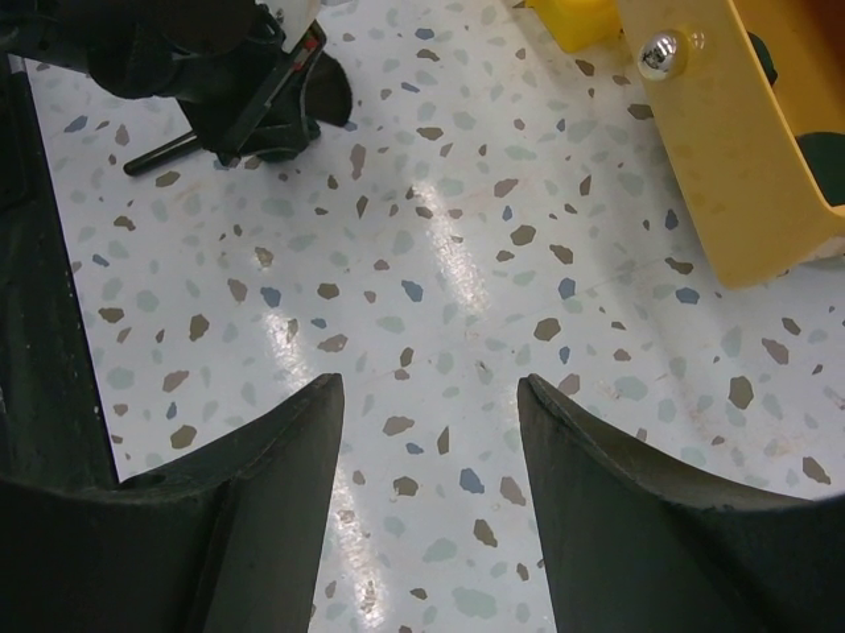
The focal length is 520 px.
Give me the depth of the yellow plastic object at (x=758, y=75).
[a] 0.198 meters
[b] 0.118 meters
a
